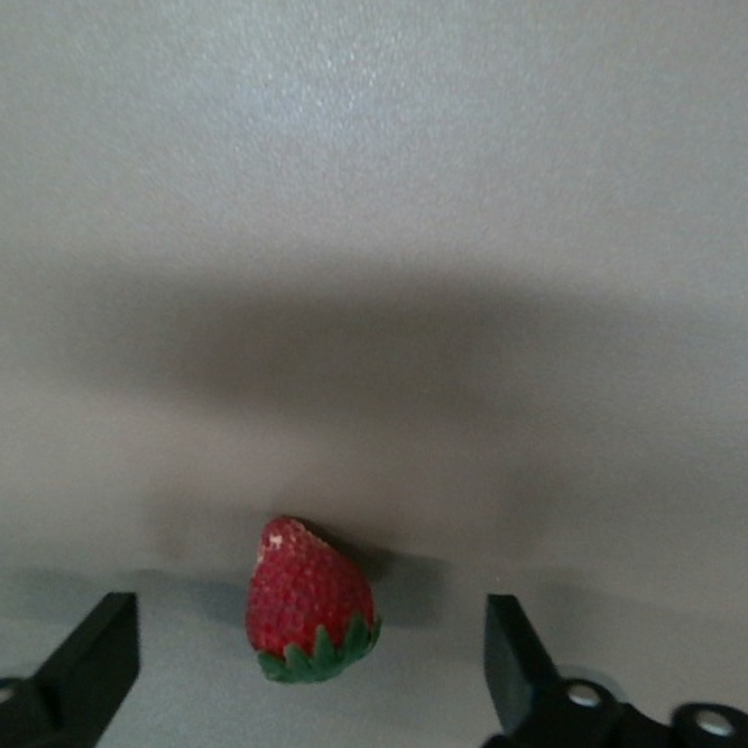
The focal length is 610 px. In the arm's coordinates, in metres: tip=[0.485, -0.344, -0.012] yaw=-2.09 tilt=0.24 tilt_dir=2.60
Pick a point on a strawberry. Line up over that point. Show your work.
Strawberry: pixel (312, 622)
Where the gripper would land: (312, 609)
Gap right in the image ≈ 0.002 m
Gap up in the image ≈ 0.018 m, after correcting for the viewing angle (in raw pixels, the point is below the landing spot)
Image right, in the arm's axes = (cos(yaw), sin(yaw)) = (cos(-2.09), sin(-2.09)) = (-0.496, -0.868)
Image up, in the arm's axes = (-sin(yaw), cos(yaw)) = (0.868, -0.496)
Move = gap right * image right + gap up * image up = 0.002 * (-0.496, -0.868) + 0.018 * (0.868, -0.496) = (0.015, -0.011) m
Goal = tip + move = (0.485, -0.344) + (0.015, -0.011) = (0.500, -0.355) m
Distance to move = sqrt(0.015^2 + (-0.011)^2) = 0.019 m
Lined up already (within 0.02 m)? 0.019 < 0.02, so yes
